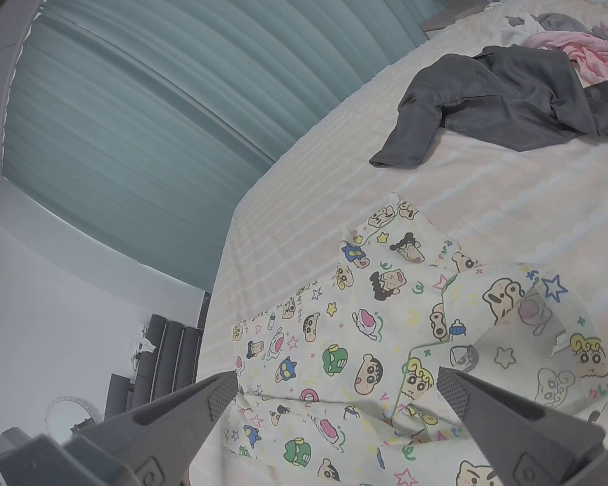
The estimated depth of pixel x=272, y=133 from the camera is 131.1 cm.
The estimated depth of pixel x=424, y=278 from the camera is 23.3 cm.
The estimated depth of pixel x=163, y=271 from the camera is 207.2 cm.
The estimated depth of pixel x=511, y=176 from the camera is 20.9 cm.
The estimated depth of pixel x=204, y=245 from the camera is 193.9 cm.
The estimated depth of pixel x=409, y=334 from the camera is 22.2 cm.
